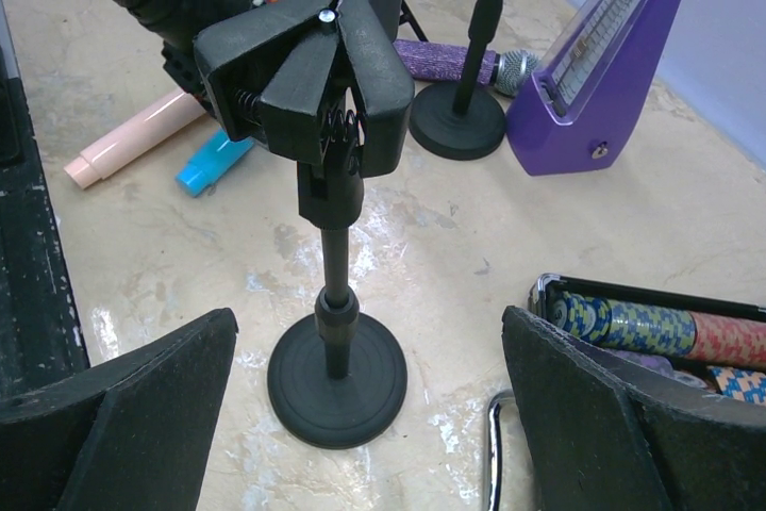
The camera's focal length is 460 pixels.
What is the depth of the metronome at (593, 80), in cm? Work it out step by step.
True size ≈ 10.6 cm
Opposite edges: (547, 52), (641, 110)
Apparent size = √((641 - 547)² + (110 - 52)²) = 110 px
Depth = focal length · true size / apparent size = 460 · 10.6 / 110 = 44.3 cm
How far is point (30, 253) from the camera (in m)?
0.401
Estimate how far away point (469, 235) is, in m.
0.444
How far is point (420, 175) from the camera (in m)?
0.478
